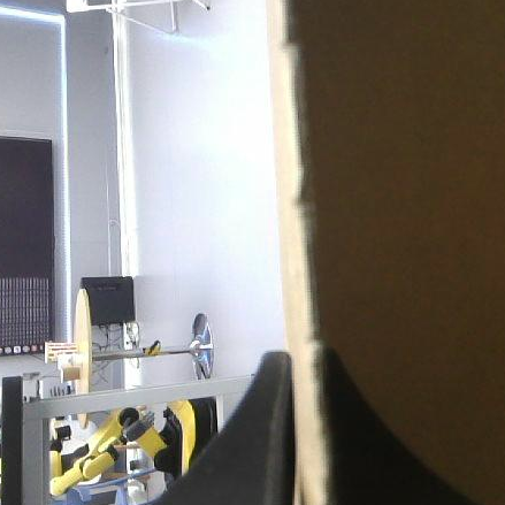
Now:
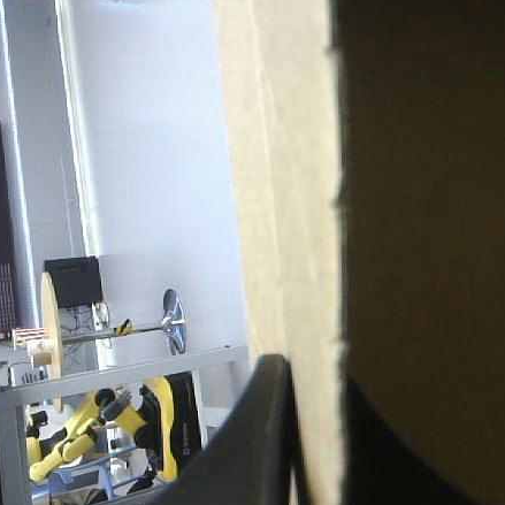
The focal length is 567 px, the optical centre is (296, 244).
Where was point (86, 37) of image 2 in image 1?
[140, 66]
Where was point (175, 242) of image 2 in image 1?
[210, 267]
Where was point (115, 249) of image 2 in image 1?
[151, 271]
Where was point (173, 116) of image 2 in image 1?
[217, 145]
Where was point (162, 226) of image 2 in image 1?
[198, 250]
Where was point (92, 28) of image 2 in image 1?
[146, 58]
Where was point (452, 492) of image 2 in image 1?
on the gripper
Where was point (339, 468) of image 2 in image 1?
on the gripper
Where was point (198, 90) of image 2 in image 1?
[244, 121]
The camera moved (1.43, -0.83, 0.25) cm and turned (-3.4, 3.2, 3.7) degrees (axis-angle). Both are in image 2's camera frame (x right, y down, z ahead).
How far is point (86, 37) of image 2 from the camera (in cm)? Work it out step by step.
In image 1: (140, 66)
Lens distortion: small
With the camera's turn undone = (140, 66) rotated by (3.4, -3.2, -3.7) degrees = (89, 37)
Disparity in x = 89 − 86 = 3 px, too small to triangulate
Estimated depth ≈ 355.7 cm
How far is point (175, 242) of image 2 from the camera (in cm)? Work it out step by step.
In image 1: (210, 267)
Lens distortion: small
With the camera's turn undone = (210, 267) rotated by (3.4, -3.2, -3.7) degrees = (178, 240)
Disparity in x = 178 − 175 = 3 px, too small to triangulate
Estimated depth ≈ 279.3 cm
